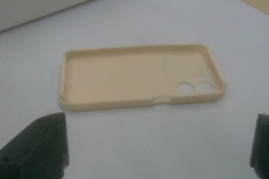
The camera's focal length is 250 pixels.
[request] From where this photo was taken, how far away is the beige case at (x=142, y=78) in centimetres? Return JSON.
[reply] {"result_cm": 26}
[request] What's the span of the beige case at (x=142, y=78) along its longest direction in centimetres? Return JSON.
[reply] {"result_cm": 17}
